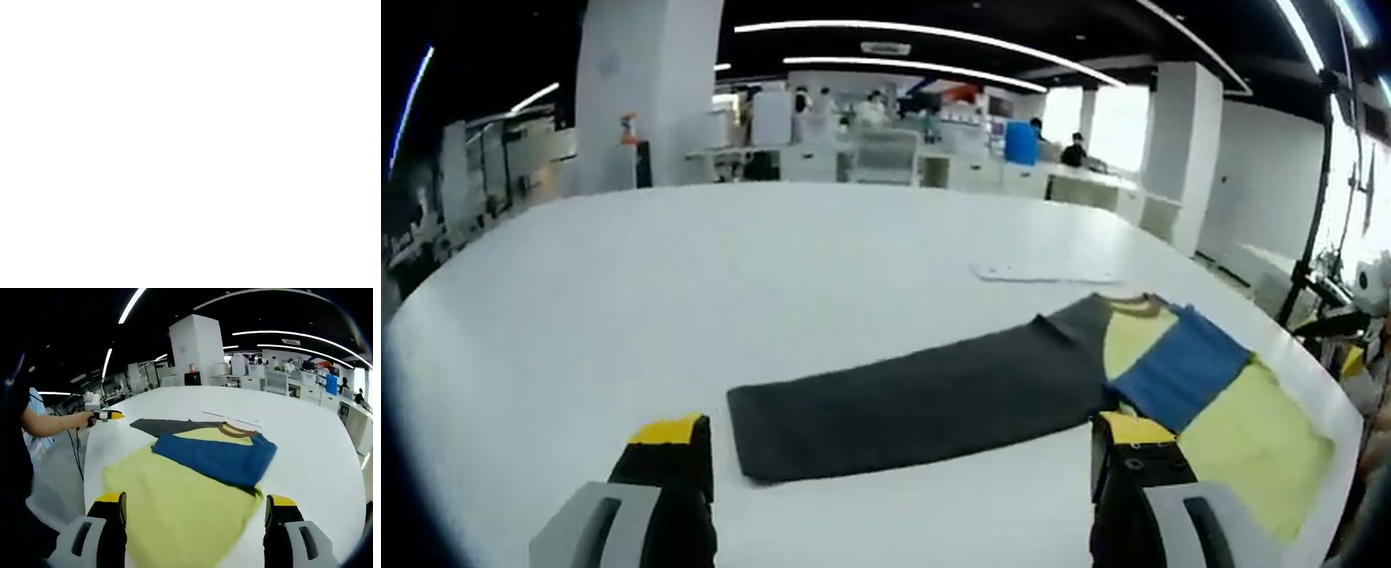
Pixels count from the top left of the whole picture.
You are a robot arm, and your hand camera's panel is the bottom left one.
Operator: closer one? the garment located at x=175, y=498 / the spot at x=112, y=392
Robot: The garment located at x=175, y=498.
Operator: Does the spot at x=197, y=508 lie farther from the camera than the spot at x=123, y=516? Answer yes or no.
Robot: Yes.
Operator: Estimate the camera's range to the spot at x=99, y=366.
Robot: 359.4 centimeters.
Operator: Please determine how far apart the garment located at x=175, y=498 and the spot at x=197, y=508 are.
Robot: 4.9 centimeters.
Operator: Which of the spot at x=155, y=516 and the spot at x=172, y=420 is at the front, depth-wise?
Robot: The spot at x=155, y=516.
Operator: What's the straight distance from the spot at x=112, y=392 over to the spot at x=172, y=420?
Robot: 562.4 centimeters.
